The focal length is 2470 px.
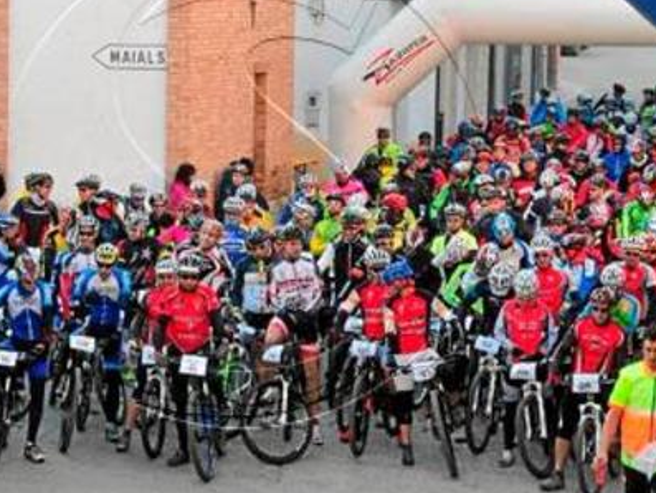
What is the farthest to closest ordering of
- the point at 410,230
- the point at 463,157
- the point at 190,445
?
the point at 463,157 → the point at 410,230 → the point at 190,445

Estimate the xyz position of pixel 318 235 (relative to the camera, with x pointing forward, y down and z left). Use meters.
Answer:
(20.34, -0.09, 0.08)

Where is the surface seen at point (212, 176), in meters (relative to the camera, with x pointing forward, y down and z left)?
(26.87, -0.77, 1.26)

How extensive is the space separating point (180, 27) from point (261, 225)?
6.24 metres

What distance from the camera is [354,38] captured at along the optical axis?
30225 millimetres

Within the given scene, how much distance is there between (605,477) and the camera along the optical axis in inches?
589

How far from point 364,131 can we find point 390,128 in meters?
0.96

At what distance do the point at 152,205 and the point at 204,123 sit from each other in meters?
6.10

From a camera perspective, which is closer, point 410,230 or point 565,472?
point 565,472

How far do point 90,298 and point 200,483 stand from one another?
5.57 feet

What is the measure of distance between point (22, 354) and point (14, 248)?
1836mm

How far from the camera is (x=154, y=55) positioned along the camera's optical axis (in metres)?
26.1

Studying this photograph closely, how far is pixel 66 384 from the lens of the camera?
16.7m

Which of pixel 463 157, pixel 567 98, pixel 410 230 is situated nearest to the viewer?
pixel 410 230

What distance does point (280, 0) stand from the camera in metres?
27.8

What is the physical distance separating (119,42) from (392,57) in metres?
3.45

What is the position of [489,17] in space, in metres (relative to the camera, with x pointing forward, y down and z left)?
(28.32, -2.62, -1.86)

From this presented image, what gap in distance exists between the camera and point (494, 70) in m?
41.8

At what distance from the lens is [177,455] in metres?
15.9

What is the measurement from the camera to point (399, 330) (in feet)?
52.3

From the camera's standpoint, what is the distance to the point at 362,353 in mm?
16197

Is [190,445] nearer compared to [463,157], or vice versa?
[190,445]

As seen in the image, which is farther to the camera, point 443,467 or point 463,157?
point 463,157
